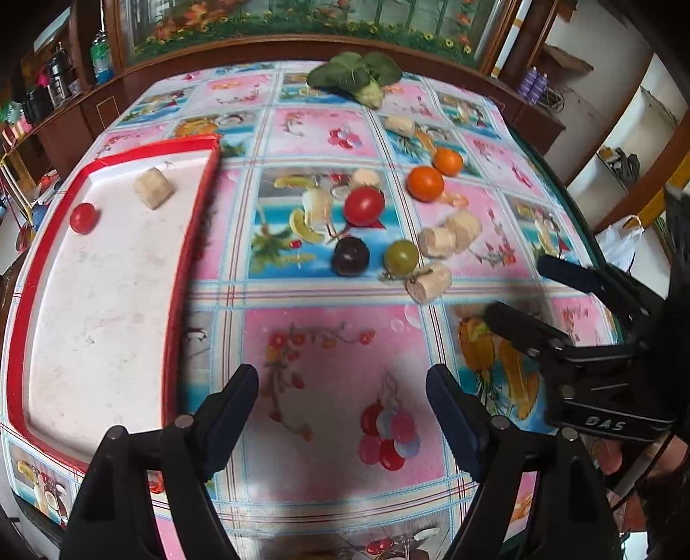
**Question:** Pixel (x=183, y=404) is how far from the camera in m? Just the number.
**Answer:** 0.132

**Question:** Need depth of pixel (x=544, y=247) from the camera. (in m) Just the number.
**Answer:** 0.245

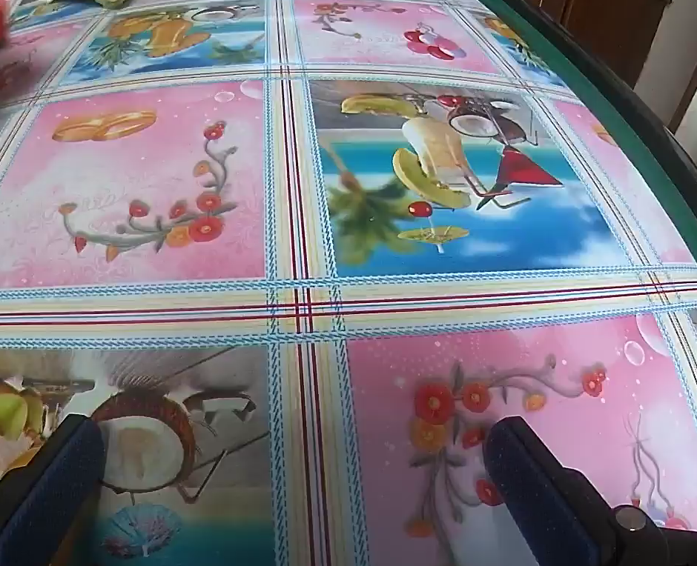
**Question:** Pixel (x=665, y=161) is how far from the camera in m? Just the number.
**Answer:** 0.212

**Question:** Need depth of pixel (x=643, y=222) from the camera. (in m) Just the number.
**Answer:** 0.179

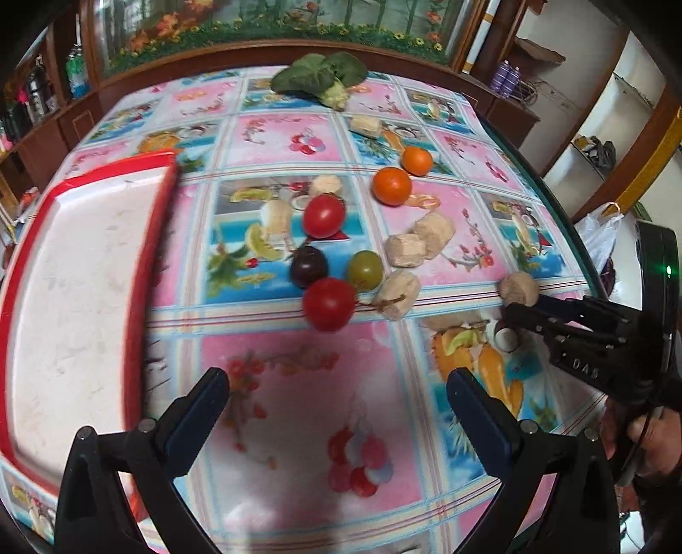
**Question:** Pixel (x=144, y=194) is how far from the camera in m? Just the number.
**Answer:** 0.188

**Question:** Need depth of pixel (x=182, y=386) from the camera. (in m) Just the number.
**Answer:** 0.130

